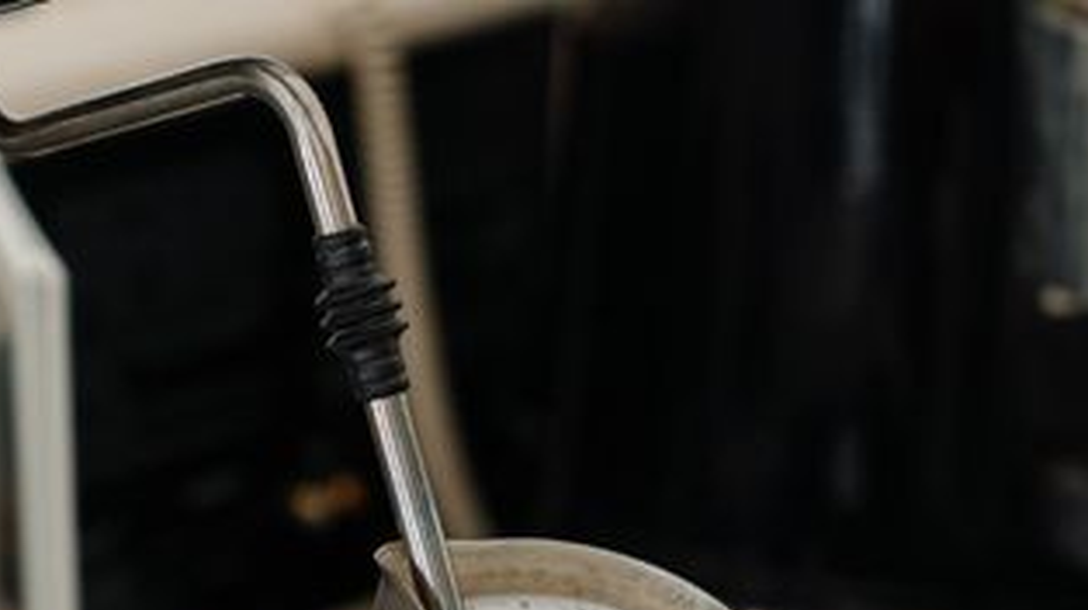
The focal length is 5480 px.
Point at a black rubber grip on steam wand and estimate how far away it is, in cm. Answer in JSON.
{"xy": [362, 317], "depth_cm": 108.9}
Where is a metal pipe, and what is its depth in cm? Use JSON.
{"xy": [323, 213], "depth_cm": 109.5}
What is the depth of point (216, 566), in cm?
179.1
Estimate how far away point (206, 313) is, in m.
1.747
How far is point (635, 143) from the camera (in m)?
1.612
